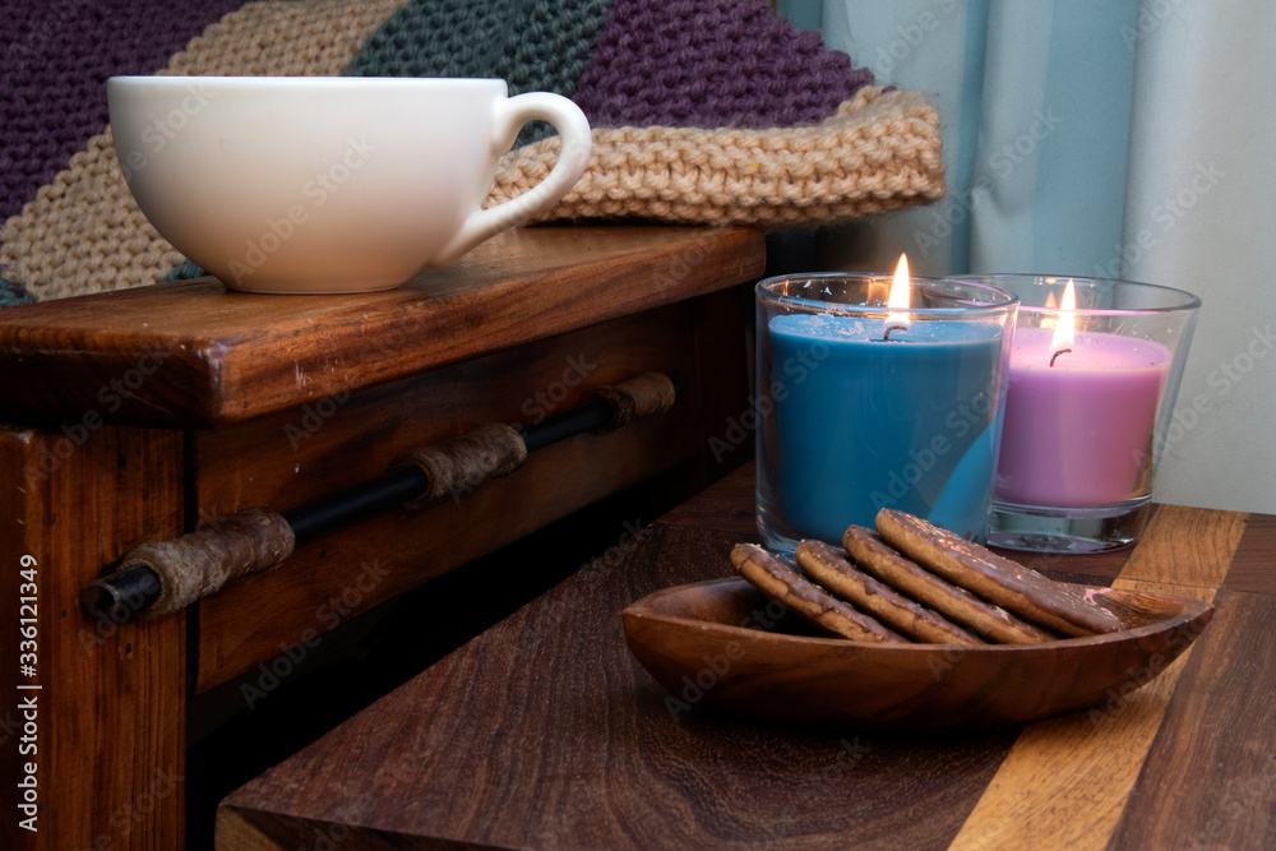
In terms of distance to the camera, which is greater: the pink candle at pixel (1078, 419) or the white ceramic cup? It would be the pink candle.
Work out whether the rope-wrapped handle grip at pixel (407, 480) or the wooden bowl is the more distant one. The rope-wrapped handle grip lies farther out.
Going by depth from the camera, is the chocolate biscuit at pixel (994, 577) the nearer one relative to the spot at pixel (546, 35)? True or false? true
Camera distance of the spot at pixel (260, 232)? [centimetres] Depth: 53.9 centimeters.
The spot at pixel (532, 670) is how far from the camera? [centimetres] 52.8 centimeters from the camera.
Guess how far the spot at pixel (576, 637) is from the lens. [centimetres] Depth: 55.2 centimeters.
